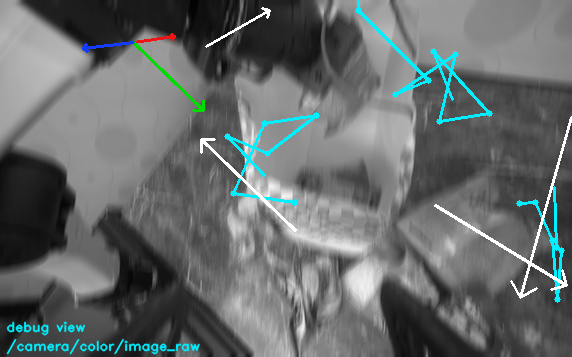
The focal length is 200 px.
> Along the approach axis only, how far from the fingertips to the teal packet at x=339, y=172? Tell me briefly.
34.1 cm or so.
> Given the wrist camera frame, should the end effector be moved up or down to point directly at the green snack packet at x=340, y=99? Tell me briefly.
Direction: up.
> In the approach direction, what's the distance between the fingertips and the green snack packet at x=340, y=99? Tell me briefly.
22.4 cm along the approach axis.
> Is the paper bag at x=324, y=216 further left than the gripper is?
no
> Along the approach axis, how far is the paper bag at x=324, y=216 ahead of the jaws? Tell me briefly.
10.5 cm or so.
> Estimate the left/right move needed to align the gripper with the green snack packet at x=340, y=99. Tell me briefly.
I'd say 7.3 cm to the right.
